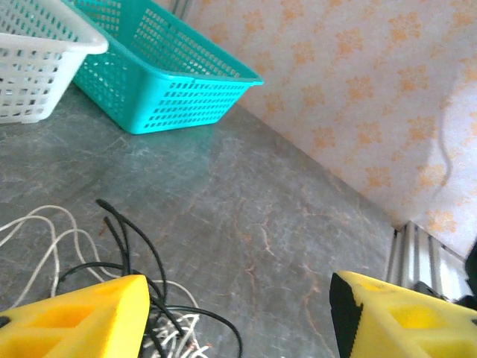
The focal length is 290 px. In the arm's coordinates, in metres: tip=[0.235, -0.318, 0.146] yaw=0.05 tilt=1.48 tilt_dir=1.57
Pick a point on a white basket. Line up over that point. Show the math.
White basket: at (47, 41)
Spot straight below the gripper: below the picture
Error right in the picture ≈ -0.156 m
Error up in the picture ≈ 0.188 m
Picture right, in the arm's axes = (cos(yaw), sin(yaw)) = (cos(0.05), sin(0.05)) = (0.999, 0.050)
Picture up, in the arm's axes = (-sin(yaw), cos(yaw)) = (-0.050, 0.999)
Move = error right × picture right + error up × picture up = -0.156 × (0.999, 0.050) + 0.188 × (-0.050, 0.999) = (-0.165, 0.180) m
New position = tip + move = (0.235, -0.318) + (-0.165, 0.180) = (0.070, -0.138) m
Distance to move = √((-0.165)² + 0.180²) = 0.244 m
Lined up before the move (within 0.02 m)? 0.244 ≥ 0.02, so no
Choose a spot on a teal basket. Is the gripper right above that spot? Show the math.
Teal basket: at (162, 77)
Spot straight below the gripper: below the picture
Error right in the picture ≈ -0.072 m
Error up in the picture ≈ 0.243 m
Picture right, in the arm's axes = (cos(yaw), sin(yaw)) = (cos(0.05), sin(0.05)) = (0.999, 0.050)
Picture up, in the arm's axes = (-sin(yaw), cos(yaw)) = (-0.050, 0.999)
Move = error right × picture right + error up × picture up = -0.072 × (0.999, 0.050) + 0.243 × (-0.050, 0.999) = (-0.084, 0.239) m
New position = tip + move = (0.235, -0.318) + (-0.084, 0.239) = (0.151, -0.079) m
Distance to move = √((-0.084)² + 0.239²) = 0.253 m
Lined up (within 0.02 m)? 0.253 ≥ 0.02, so no
